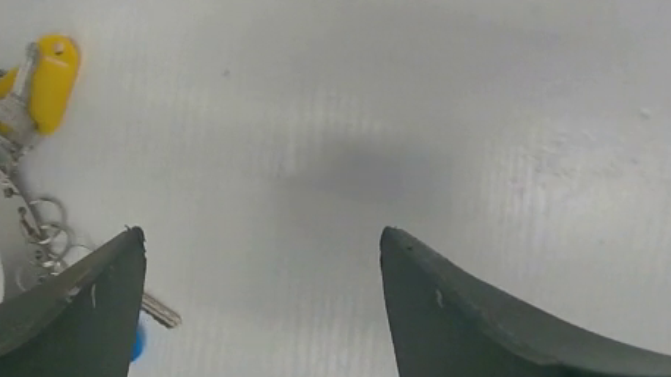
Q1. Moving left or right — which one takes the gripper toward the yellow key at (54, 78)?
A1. left

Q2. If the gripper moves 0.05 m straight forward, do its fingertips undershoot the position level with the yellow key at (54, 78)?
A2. yes

